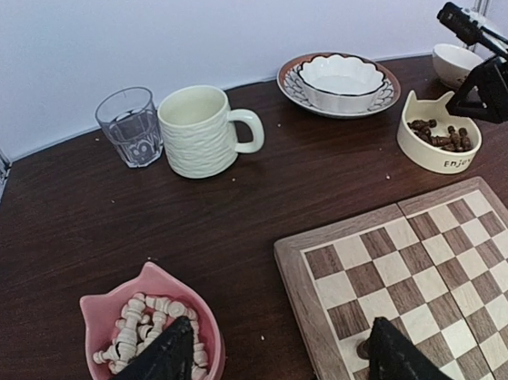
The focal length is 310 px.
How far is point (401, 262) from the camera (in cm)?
27.5
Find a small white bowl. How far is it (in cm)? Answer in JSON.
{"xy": [340, 84], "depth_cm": 50.6}
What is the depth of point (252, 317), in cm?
26.9
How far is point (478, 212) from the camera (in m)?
0.31
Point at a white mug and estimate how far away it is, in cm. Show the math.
Location: (203, 146)
Opposite edges: (164, 143), (254, 113)
Span in pixels = sqrt((254 - 164)**2 + (143 - 113)**2) = 95 px
Physical span ~ 11.8 cm
Depth = focal length * physical span / span in pixels = 310 * 11.8 / 95 = 38.5 cm
